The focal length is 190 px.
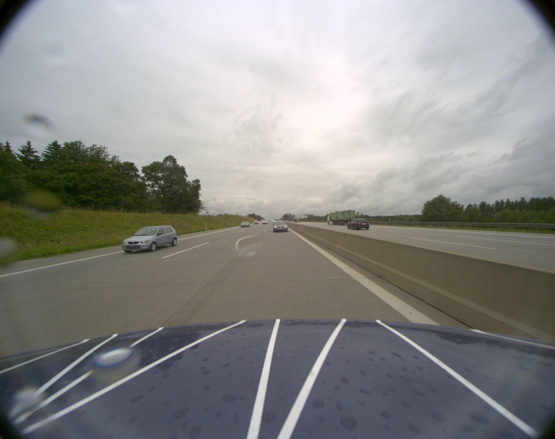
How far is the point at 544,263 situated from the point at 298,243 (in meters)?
10.3

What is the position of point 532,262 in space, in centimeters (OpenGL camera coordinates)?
(938, -150, -720)

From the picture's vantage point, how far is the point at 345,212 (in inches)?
1682

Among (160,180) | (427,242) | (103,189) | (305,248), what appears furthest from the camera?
(160,180)

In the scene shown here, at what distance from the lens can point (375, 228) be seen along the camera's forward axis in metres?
23.2

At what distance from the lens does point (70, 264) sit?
8833 mm

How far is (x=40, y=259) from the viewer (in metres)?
10.6

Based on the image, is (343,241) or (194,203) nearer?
(343,241)

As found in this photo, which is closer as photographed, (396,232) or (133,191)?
(396,232)

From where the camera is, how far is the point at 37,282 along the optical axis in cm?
612

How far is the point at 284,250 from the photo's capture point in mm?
10451

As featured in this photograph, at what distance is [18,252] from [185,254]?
35.3 ft

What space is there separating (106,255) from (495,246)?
21.7 meters

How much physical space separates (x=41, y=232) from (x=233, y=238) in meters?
14.2

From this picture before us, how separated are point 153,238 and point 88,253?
4.66 m

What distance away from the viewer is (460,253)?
919 centimetres

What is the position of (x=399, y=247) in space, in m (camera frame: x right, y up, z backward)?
(7.04, -1.52, -11.40)

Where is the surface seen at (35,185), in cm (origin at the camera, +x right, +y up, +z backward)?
(-3005, 441, -2404)

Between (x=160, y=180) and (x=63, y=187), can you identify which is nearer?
(x=63, y=187)

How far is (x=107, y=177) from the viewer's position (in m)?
30.8

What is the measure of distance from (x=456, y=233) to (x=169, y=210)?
58.5 meters

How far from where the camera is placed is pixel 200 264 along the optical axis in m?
7.71

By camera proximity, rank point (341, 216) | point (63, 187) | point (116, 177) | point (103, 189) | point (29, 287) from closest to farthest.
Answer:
point (29, 287) < point (63, 187) < point (103, 189) < point (116, 177) < point (341, 216)
